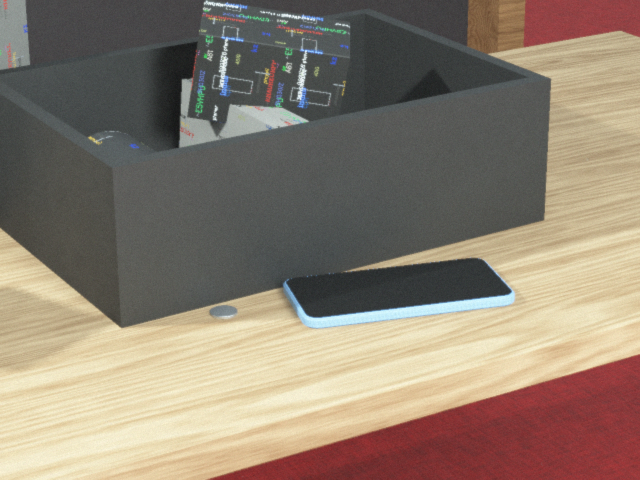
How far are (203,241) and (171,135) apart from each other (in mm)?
268

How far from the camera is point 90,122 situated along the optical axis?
1.40 meters

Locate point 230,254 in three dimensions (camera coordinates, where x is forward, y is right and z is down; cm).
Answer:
(121.0, -6.5, 1.0)

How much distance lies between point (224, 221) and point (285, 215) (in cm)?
5.1

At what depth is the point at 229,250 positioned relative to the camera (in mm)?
1208

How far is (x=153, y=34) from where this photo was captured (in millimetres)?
1961

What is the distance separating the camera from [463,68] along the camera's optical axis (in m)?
1.40

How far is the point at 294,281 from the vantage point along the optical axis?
123.4 cm

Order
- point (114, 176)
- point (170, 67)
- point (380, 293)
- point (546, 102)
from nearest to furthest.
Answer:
point (114, 176), point (380, 293), point (546, 102), point (170, 67)

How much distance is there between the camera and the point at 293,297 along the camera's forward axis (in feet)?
3.97

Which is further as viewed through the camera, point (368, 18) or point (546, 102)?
point (368, 18)

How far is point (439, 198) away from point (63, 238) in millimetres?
290

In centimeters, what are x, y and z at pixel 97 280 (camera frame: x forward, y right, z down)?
(120.0, -15.9, 2.9)

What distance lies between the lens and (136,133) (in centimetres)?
142.2

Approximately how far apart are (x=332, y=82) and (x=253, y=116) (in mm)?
70

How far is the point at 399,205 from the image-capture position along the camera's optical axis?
4.197 ft

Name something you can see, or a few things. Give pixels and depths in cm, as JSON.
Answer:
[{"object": "coin", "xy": [223, 312], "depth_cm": 119.9}, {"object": "phone", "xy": [396, 292], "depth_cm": 121.5}]

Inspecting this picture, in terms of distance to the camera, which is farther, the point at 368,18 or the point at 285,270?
the point at 368,18
